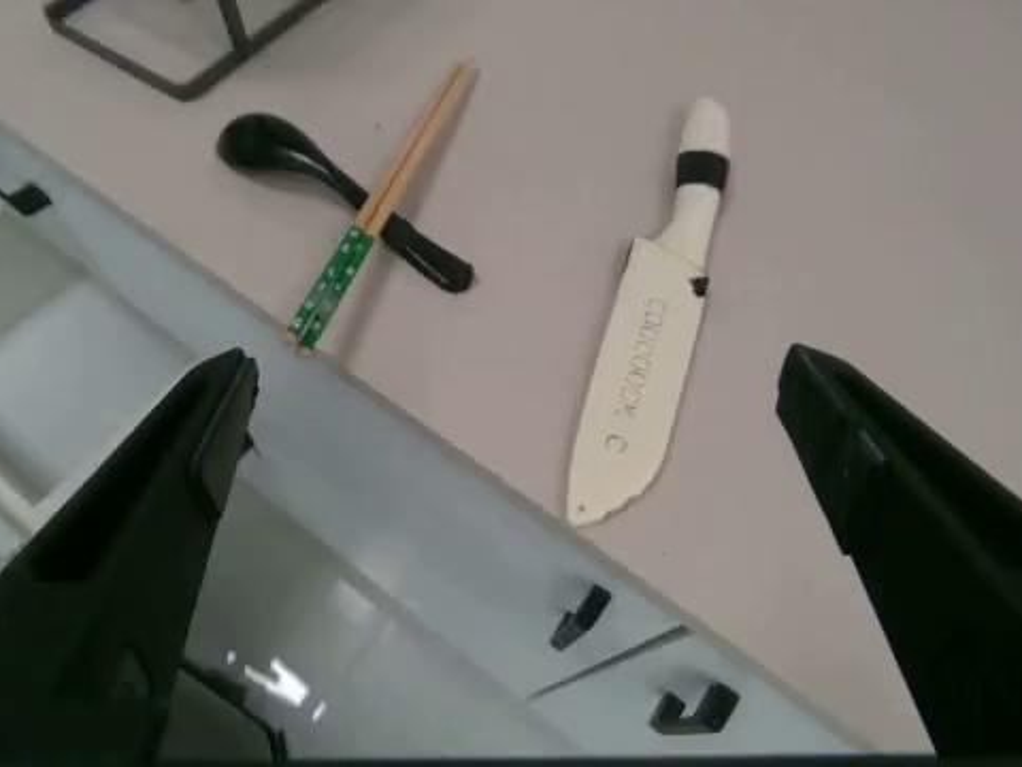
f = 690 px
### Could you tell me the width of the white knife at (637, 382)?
38 mm

